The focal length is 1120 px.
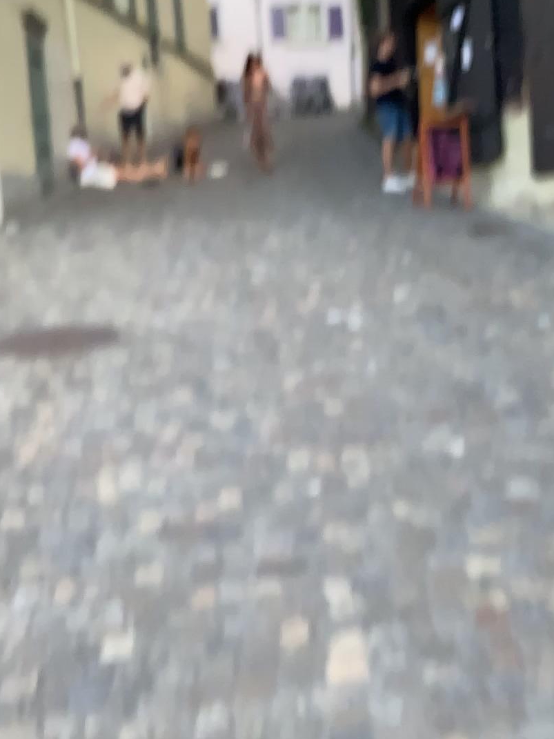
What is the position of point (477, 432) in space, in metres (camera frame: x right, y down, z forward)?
(0.80, 0.25, 4.48)

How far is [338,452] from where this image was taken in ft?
14.3

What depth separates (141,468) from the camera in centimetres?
430

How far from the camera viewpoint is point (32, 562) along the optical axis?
347 cm

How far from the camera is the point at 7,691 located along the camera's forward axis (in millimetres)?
2718

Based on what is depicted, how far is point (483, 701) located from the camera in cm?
253

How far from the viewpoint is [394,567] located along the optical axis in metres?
3.28

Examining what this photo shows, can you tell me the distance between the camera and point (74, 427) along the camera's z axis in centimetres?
487

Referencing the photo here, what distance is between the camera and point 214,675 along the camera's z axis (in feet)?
8.94

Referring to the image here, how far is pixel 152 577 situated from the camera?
3319 millimetres
